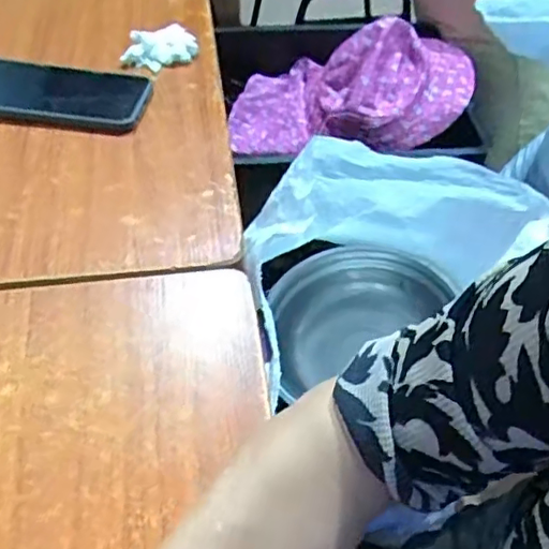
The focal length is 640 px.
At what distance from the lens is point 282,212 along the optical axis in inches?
22.35

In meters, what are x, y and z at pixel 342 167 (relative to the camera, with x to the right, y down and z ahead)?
(0.062, -0.097, 0.588)

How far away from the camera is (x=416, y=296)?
2.207ft

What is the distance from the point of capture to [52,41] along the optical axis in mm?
728

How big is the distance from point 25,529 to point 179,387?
121 mm

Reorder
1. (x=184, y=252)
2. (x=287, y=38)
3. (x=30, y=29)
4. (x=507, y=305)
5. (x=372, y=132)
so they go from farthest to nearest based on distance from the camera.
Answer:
(x=287, y=38) > (x=372, y=132) > (x=30, y=29) > (x=184, y=252) > (x=507, y=305)

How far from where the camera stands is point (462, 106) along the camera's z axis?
3.945 feet

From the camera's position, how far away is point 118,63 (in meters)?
0.674

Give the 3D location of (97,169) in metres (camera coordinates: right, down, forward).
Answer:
(-0.155, -0.091, 0.566)

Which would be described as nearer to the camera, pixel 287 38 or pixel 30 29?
pixel 30 29

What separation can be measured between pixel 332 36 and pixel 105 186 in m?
0.968

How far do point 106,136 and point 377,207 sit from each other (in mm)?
286

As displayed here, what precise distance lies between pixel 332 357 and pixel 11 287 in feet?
1.106

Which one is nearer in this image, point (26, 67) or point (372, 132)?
point (26, 67)

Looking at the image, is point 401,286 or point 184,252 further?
point 401,286

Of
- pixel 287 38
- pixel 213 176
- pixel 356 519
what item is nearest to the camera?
pixel 356 519

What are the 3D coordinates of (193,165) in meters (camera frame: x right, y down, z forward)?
(-0.071, -0.096, 0.570)

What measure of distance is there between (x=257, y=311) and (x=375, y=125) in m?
0.745

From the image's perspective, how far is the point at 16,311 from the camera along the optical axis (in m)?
0.456

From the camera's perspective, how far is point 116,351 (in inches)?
17.10

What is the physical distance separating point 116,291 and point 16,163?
181 mm

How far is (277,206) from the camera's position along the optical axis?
574mm

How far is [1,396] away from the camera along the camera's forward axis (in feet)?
1.354
